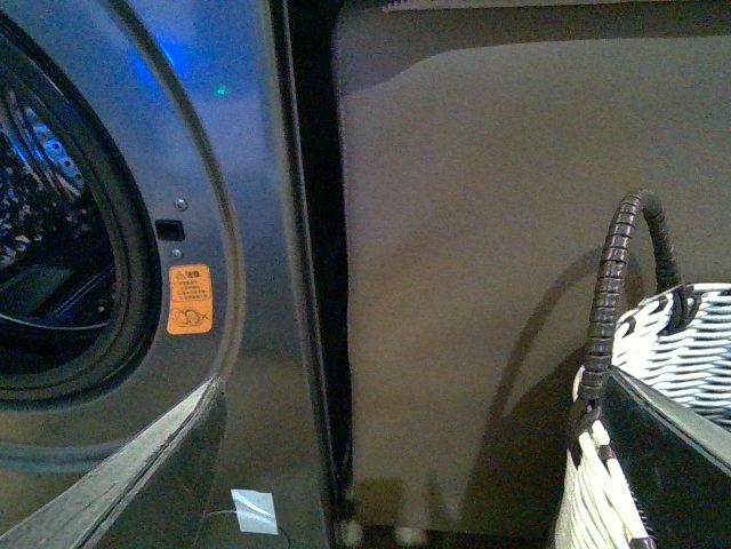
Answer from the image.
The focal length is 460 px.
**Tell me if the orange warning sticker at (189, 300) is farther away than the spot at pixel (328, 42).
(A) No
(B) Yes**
B

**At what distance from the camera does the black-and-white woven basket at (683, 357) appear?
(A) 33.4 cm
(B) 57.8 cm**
A

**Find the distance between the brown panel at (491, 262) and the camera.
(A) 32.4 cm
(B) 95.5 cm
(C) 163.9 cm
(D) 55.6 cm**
A

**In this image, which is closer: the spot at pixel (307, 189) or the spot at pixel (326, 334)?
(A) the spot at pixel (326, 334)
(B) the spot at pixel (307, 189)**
B

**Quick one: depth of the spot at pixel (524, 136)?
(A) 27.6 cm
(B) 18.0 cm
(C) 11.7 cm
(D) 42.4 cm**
A

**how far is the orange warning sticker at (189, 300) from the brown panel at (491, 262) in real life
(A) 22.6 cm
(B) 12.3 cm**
A

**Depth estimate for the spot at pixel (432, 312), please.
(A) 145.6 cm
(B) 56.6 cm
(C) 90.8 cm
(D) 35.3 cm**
D

